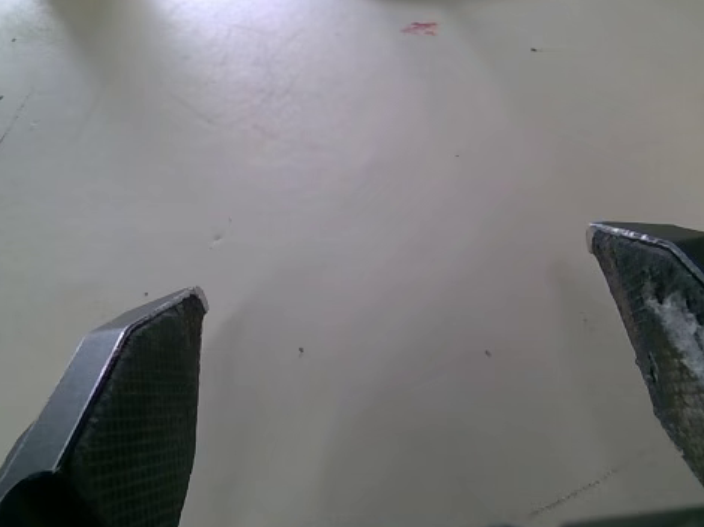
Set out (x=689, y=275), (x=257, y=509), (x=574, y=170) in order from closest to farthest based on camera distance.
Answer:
(x=689, y=275) → (x=257, y=509) → (x=574, y=170)

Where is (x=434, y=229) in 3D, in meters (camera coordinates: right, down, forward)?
(0.020, -0.008, 0.142)

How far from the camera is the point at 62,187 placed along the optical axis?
186 millimetres

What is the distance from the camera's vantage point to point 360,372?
122mm

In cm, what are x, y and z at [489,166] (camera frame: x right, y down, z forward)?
(3.6, -2.5, 15.2)

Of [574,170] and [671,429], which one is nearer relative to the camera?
[671,429]

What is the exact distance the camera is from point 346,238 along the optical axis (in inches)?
5.77

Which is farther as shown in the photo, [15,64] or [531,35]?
[15,64]

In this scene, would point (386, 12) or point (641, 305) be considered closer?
point (641, 305)

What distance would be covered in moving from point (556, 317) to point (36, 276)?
0.443 ft

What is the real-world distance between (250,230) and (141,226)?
0.114ft

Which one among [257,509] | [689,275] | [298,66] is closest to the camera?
[689,275]

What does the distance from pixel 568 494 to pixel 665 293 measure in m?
0.042

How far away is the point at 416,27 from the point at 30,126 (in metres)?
0.145

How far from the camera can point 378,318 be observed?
129 millimetres

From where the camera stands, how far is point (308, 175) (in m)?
0.165

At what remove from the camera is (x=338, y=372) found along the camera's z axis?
123mm

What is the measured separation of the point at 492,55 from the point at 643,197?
0.238ft

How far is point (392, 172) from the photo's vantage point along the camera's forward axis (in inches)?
6.23

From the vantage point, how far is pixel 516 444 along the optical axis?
4.19 inches

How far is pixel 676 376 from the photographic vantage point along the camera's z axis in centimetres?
7.7

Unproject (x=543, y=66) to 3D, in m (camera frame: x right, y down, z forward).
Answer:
(0.056, -0.058, 0.173)

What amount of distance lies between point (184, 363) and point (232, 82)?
138 millimetres
